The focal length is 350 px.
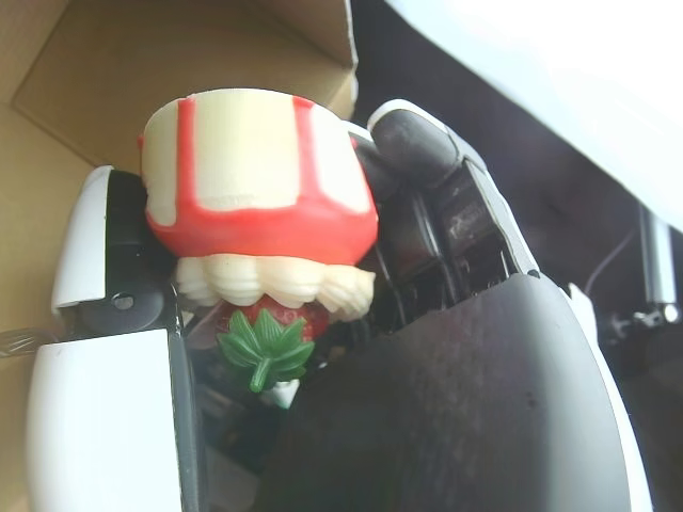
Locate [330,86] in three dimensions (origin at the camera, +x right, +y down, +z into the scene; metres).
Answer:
(-0.021, -0.111, 0.210)

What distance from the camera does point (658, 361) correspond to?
75.9cm

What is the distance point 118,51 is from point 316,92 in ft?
0.407

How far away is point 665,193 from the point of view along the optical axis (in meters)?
0.377

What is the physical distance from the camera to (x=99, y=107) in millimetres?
211

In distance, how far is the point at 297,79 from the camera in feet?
0.688

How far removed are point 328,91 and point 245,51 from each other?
5.5cm

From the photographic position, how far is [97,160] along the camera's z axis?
0.212 metres

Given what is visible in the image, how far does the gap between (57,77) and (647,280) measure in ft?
1.759

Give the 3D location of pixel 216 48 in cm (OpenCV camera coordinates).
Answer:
(-9.0, -13.5, 21.0)

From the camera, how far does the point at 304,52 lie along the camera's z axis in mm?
209

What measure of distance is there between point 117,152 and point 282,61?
11.4 cm

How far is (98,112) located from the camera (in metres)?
0.211

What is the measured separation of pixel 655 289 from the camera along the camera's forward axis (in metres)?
0.370

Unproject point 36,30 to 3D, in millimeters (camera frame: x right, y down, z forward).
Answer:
(-188, -139, 193)

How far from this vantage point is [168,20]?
0.689 ft
